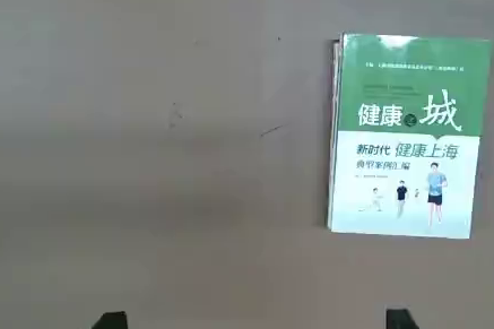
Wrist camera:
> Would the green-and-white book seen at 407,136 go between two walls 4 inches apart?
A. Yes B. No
B. No
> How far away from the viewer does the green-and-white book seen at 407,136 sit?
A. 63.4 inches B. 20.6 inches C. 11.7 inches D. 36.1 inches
B. 20.6 inches
